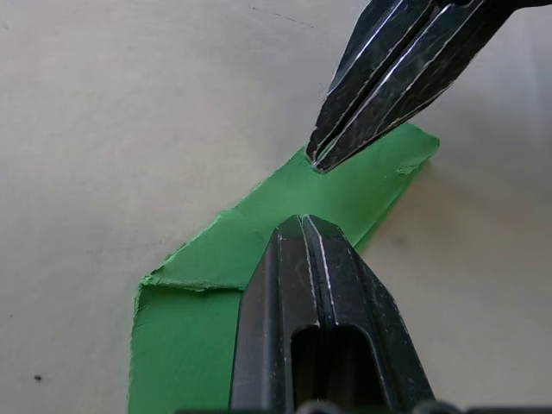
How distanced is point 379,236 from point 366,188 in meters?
0.017

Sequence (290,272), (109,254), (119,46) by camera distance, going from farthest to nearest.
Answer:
(119,46) → (109,254) → (290,272)

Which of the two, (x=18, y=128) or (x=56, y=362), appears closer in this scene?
(x=56, y=362)

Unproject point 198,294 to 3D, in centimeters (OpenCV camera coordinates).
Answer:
(-1.9, 2.2, 8.3)

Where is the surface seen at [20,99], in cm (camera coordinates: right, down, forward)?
(-8.2, -3.4, 10.7)

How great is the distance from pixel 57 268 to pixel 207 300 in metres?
0.038

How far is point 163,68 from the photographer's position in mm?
126

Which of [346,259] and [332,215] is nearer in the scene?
[346,259]

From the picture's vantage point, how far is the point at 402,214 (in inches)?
4.41

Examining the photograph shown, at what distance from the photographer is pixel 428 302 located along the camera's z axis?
9.8cm

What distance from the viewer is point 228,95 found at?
0.125 meters

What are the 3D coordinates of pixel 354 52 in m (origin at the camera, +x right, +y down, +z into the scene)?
(0.024, -0.047, 0.104)

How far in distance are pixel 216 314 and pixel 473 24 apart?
9.7 cm

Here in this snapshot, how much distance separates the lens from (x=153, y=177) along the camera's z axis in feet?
0.335

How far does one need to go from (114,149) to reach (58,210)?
2.4cm

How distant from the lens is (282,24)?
152 mm

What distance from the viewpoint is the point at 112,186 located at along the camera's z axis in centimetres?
9.8

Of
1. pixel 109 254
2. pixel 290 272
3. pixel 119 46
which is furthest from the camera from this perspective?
pixel 119 46

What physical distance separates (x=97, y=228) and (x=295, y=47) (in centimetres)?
10.8

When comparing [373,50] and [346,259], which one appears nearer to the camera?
[346,259]

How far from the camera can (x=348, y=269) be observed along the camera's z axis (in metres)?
0.067

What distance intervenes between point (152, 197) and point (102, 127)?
0.031 meters

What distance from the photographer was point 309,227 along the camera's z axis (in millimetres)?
82
